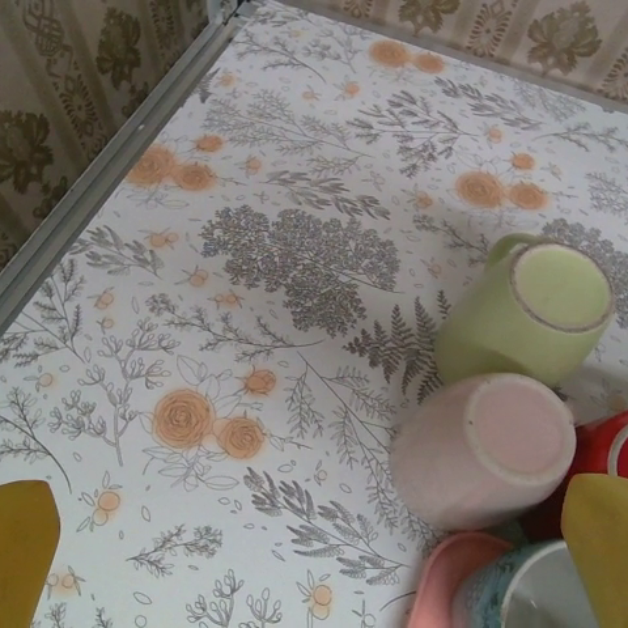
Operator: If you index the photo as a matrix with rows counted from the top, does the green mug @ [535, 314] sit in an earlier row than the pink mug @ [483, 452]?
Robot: yes
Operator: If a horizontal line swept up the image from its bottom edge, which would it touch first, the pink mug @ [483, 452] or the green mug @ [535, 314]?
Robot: the pink mug
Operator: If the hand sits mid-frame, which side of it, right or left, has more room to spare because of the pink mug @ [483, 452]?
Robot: left
